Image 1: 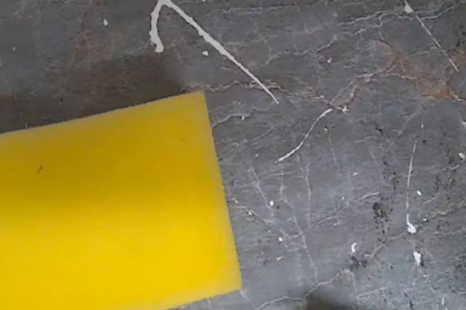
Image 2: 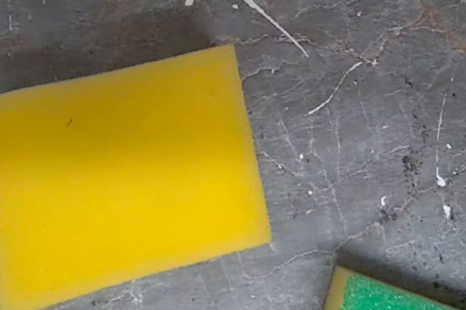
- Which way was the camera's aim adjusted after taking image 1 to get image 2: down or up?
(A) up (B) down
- (B)
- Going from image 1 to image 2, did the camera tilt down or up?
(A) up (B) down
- (B)
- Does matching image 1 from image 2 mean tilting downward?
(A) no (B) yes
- (A)
